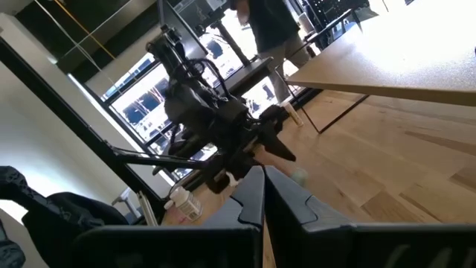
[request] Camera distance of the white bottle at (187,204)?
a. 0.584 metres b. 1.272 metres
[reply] a.
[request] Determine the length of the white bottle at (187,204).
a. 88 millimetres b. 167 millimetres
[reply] a.
